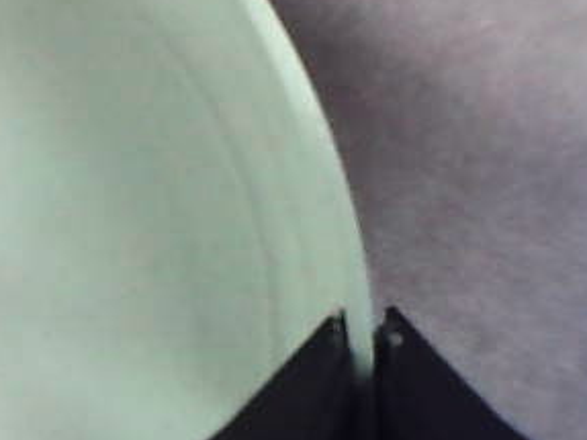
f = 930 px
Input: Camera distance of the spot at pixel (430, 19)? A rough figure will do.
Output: Roughly 25 cm.
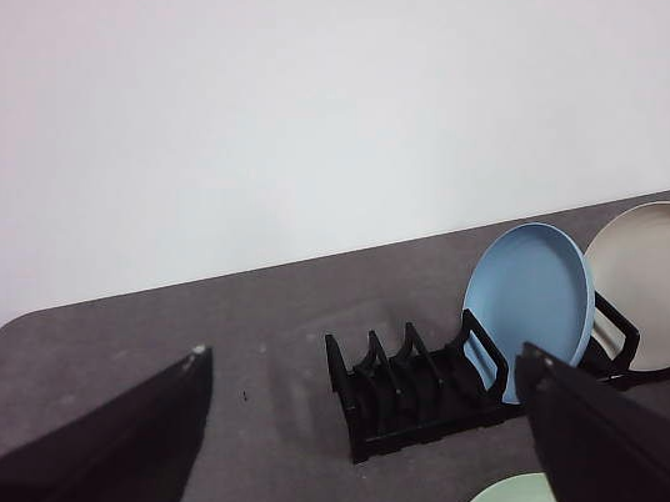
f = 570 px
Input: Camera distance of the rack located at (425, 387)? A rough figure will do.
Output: Roughly 65 cm.
